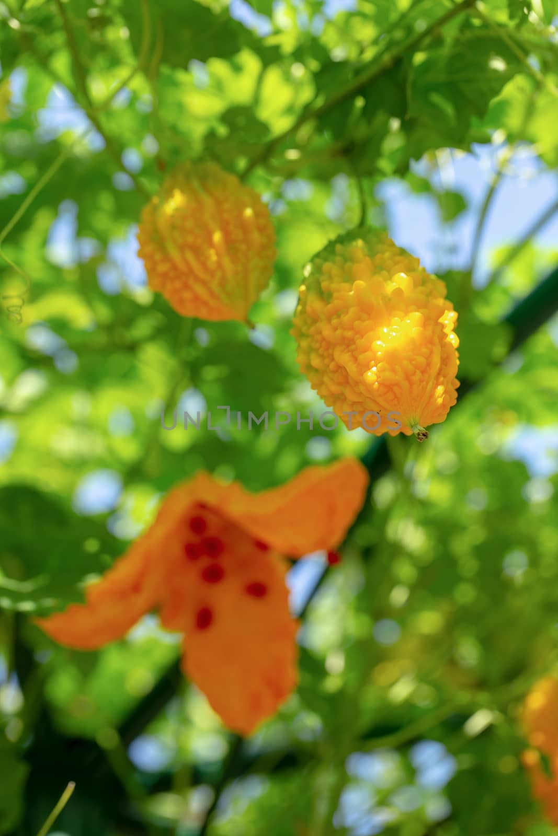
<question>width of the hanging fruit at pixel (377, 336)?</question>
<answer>That'd be about 54 mm.</answer>
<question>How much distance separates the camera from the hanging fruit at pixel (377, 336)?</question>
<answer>Close to 442 mm.</answer>
